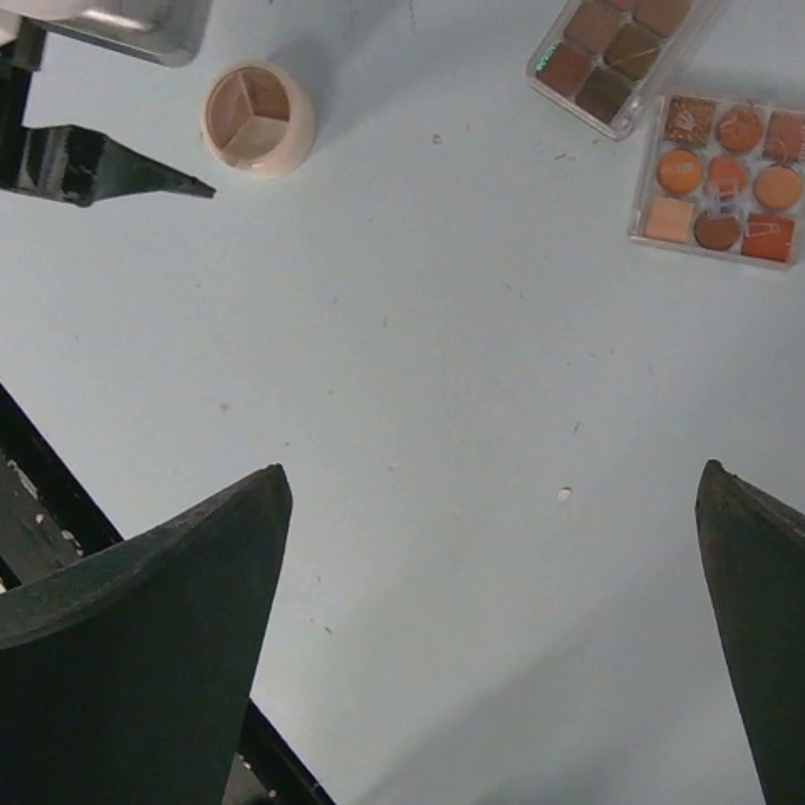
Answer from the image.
Prompt: What would you say the width of the round compact seen at 257,121 is? Report lengths in meters.
Response: 0.051

Prompt: Judging from the image, how far is the round compact seen at 257,121 from the palette seen at 735,146? Report lengths in meters.
Response: 0.210

Prompt: How far is the palette seen at 735,146 from me, looking through this camera? Report lengths in meters.
Response: 0.301

